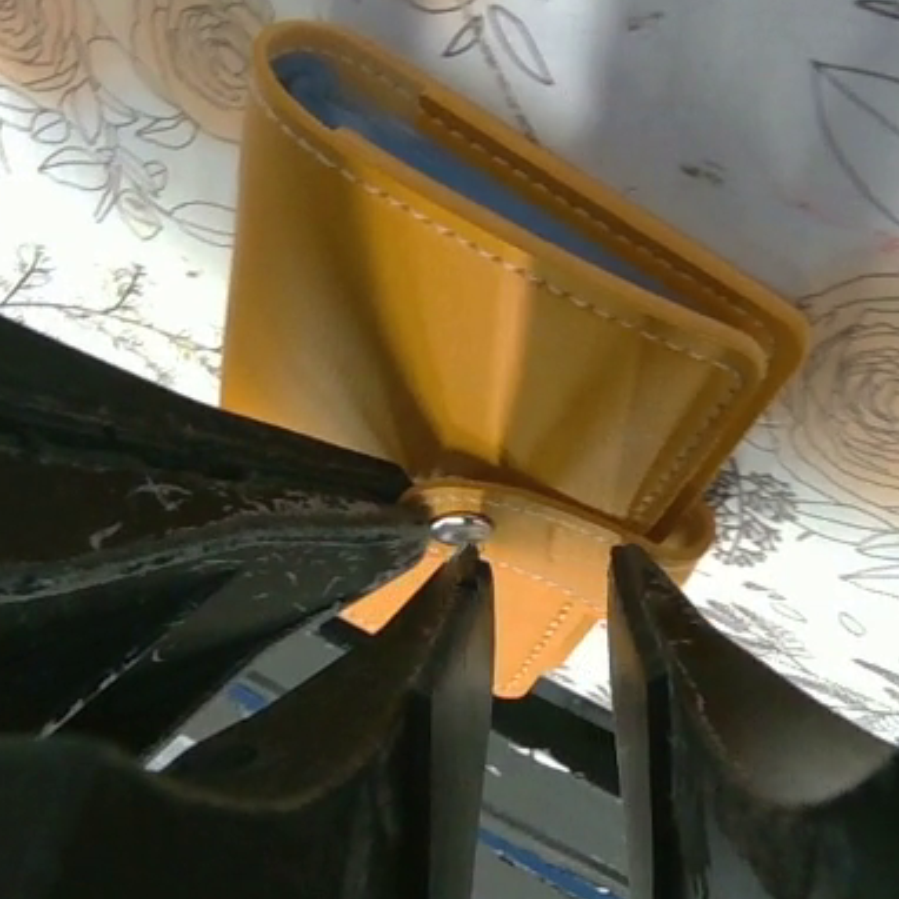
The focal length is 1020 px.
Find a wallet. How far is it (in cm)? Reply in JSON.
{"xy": [485, 330], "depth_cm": 12.6}
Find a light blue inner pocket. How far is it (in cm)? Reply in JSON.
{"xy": [307, 76], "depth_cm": 12.3}
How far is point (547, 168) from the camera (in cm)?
12.5
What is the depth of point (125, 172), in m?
0.168
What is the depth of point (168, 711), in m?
0.135
